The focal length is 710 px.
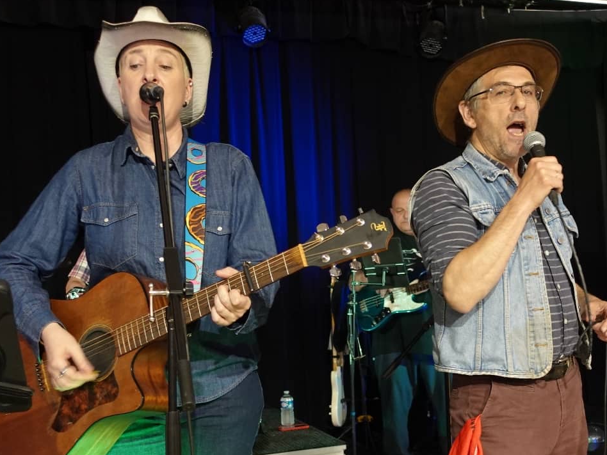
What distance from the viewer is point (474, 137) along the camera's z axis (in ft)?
8.78

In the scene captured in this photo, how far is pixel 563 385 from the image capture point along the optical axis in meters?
2.34

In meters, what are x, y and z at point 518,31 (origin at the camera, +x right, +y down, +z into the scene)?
(2.45, -2.23, 8.12)

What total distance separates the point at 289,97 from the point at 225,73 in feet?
2.41

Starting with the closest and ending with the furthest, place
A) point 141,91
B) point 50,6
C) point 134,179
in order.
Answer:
point 141,91, point 134,179, point 50,6

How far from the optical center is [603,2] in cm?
849

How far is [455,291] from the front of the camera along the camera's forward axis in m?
2.21

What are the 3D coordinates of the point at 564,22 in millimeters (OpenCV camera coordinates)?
(3058, -2401, 8347)

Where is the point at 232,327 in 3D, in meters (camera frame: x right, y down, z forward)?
(-0.22, 0.31, 2.22)

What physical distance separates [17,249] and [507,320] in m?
1.67

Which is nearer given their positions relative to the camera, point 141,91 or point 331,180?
point 141,91

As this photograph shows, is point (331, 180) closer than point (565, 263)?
No

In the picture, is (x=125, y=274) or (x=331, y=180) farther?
(x=331, y=180)

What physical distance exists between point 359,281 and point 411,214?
3945mm

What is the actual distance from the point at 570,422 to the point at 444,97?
1.28m

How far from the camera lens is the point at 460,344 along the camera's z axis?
7.71ft

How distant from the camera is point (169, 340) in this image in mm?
1880

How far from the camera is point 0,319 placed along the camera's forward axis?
75.1 inches

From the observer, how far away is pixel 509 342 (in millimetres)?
2275

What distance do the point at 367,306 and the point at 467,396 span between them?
3.99m

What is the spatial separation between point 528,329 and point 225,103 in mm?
5528

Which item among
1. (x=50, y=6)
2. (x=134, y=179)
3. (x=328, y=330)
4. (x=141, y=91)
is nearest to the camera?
(x=141, y=91)

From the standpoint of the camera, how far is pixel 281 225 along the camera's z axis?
7.41m
